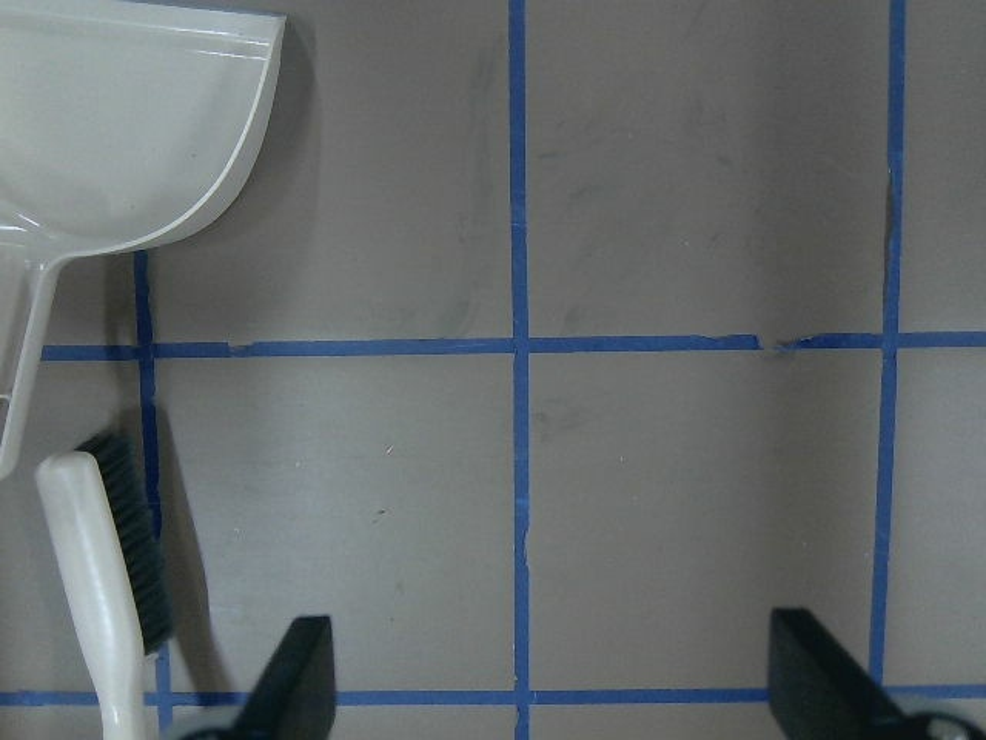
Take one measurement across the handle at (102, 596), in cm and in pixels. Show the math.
True span: about 3.4 cm
Edges: (70, 605), (129, 589)
Apparent span = sqrt((129 - 70)^2 + (605 - 589)^2) = 61 px
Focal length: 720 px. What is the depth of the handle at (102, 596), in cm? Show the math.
Distance = focal length * true span / apparent span = 720 * 3.4 / 61 = 40.1 cm
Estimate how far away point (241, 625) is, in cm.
48.1
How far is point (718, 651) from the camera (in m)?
0.48
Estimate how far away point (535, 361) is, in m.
0.46
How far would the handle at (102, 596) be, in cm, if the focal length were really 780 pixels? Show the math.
Distance = focal length * true span / apparent span = 780 * 3.4 / 61 = 43.5 cm
